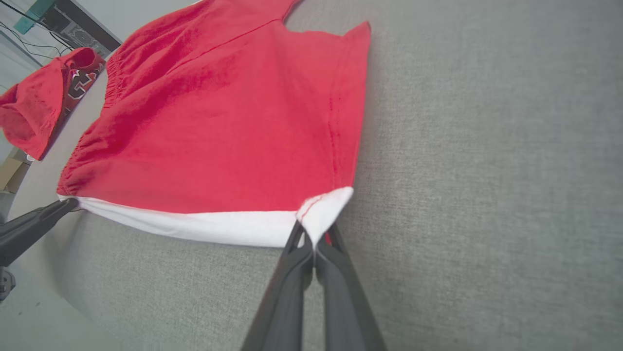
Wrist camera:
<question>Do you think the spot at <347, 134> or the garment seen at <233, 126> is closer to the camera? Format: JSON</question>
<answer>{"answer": "spot at <347, 134>"}</answer>
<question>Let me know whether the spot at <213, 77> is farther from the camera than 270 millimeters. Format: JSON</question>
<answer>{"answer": false}</answer>
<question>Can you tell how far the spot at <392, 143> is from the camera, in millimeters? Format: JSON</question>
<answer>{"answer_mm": 128}</answer>
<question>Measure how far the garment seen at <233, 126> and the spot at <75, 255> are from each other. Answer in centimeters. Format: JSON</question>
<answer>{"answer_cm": 20}</answer>
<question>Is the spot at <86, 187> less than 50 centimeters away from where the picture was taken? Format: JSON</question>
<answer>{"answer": true}</answer>
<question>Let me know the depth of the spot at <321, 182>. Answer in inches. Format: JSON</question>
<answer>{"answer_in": 5}</answer>
